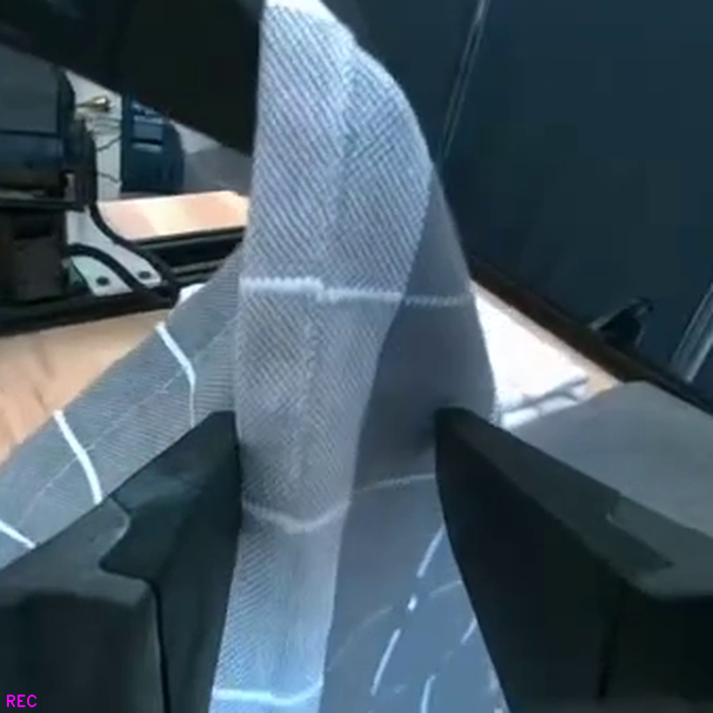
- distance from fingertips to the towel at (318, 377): 2.1 cm.
